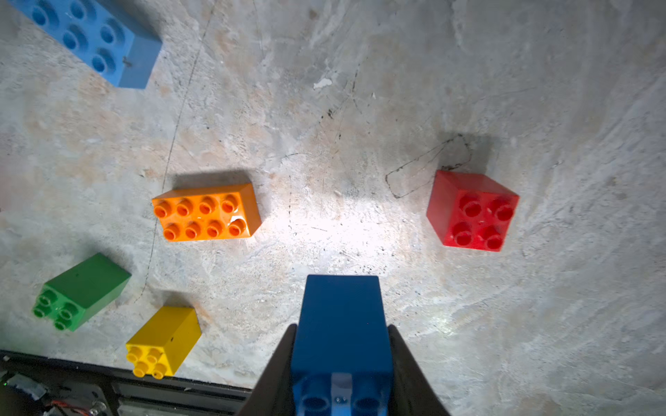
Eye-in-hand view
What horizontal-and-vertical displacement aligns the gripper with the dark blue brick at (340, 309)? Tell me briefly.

Correction is 0.0 inches to the right and 0.6 inches up.

